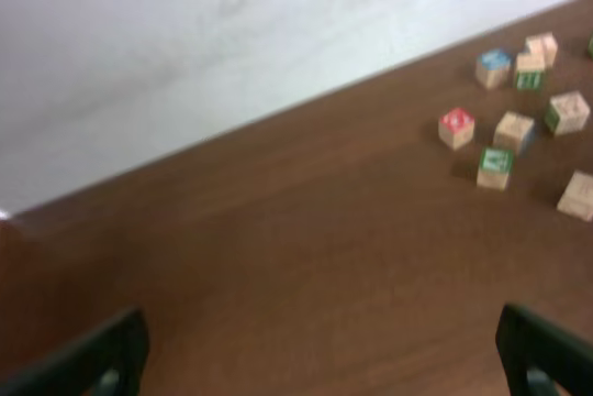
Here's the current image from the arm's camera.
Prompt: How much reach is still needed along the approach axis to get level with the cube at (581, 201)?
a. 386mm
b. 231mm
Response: b

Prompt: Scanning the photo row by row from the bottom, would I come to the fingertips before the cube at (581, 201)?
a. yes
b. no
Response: a

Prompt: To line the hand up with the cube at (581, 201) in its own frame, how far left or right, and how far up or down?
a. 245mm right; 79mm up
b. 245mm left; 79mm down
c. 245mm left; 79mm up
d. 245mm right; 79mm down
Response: d

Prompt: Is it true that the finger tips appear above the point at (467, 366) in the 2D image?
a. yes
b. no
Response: a

